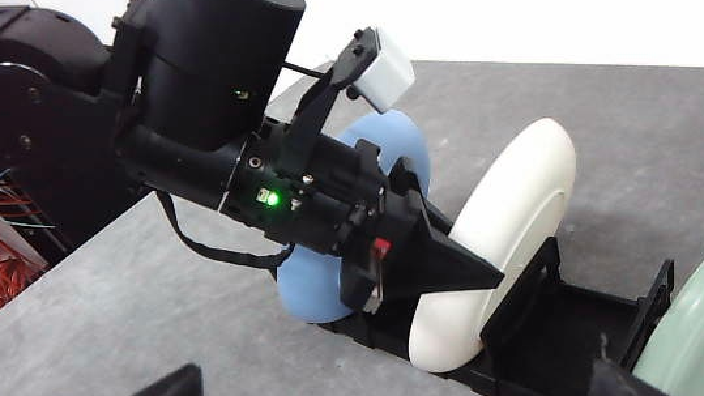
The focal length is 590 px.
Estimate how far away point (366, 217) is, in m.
0.33
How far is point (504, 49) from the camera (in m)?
0.86
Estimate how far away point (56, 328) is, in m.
0.73
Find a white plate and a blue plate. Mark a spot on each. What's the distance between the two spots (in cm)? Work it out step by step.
White plate: at (498, 242), depth ≈ 34.6 cm
Blue plate: at (311, 288), depth ≈ 46.5 cm
Offset across the image ≈ 13.2 cm
Depth offset = 46.5 - 34.6 = 11.9 cm
Total distance = √(offset across the image² + depth offset²) = √(13.2² + 11.9²) = 17.8 cm
